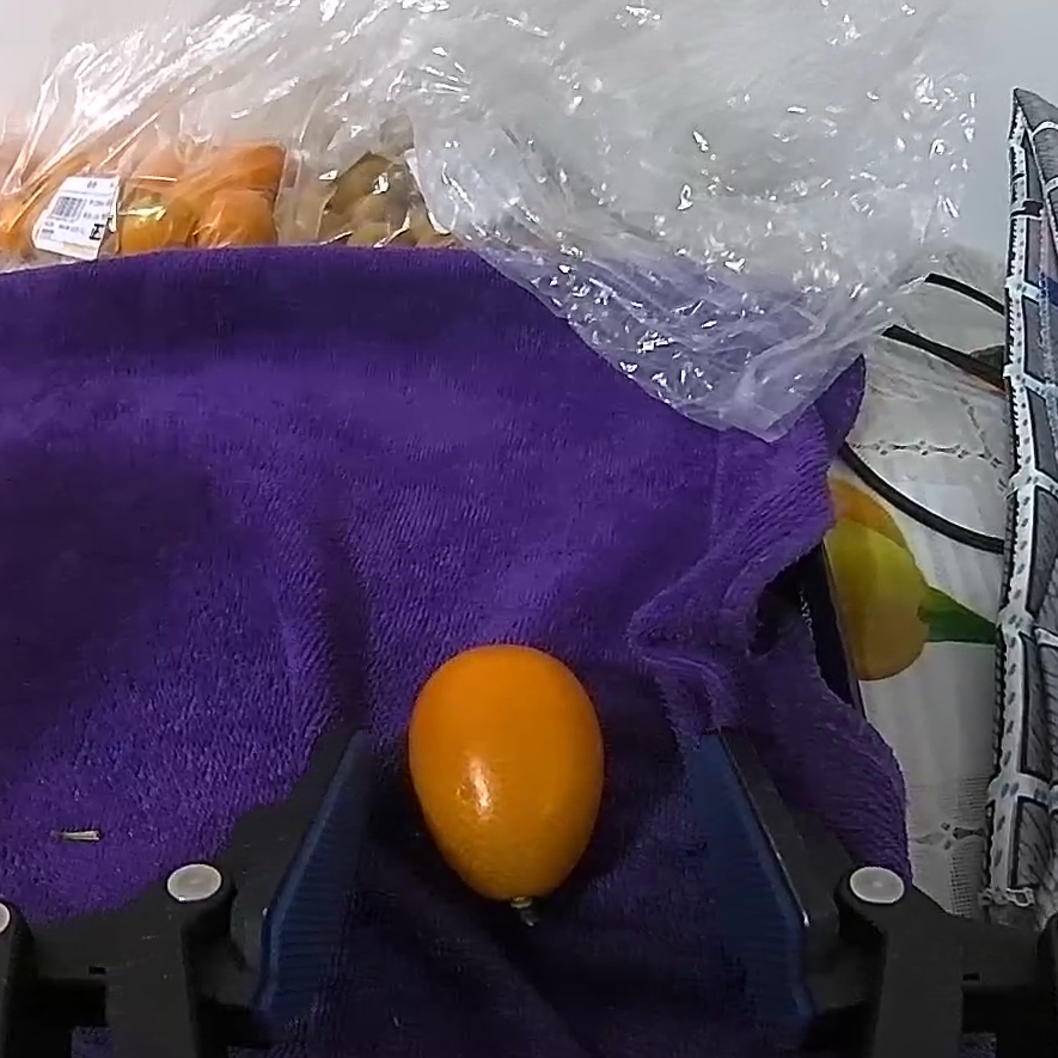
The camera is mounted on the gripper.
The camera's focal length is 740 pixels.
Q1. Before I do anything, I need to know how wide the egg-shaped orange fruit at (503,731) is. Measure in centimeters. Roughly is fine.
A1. ~3 centimeters.

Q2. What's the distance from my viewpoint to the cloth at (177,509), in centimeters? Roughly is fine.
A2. ~17 centimeters.

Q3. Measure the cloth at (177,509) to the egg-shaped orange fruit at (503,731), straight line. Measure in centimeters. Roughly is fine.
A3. ~11 centimeters.

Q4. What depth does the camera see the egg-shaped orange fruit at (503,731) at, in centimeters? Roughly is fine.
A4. ~11 centimeters.

